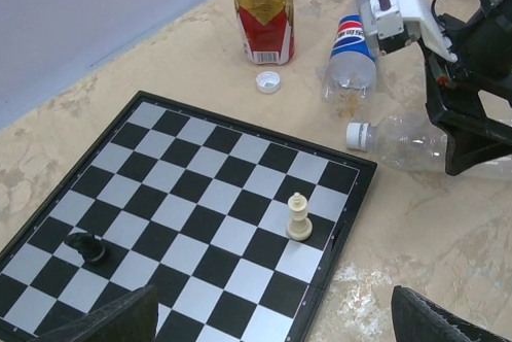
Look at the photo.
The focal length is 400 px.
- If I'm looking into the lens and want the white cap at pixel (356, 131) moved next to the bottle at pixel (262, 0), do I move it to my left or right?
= right
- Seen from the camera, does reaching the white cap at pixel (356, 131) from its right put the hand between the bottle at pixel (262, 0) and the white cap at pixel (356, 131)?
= no
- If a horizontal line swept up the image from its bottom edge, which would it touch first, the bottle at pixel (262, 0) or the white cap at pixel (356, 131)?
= the white cap
